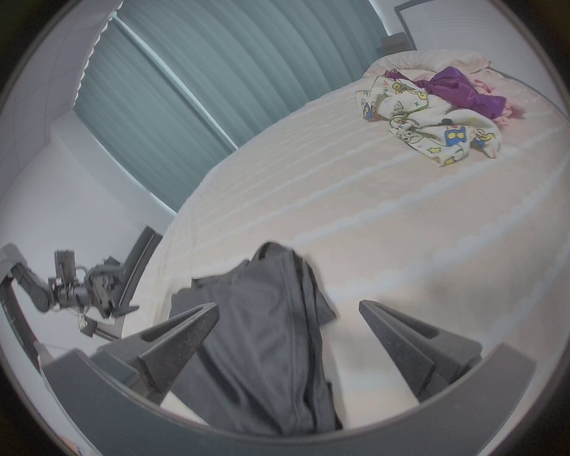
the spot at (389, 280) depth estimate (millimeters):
117
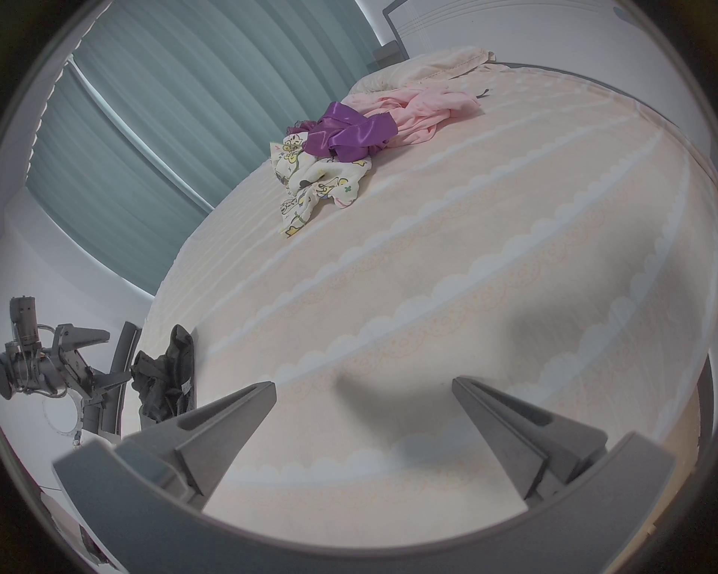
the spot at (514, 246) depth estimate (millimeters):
109
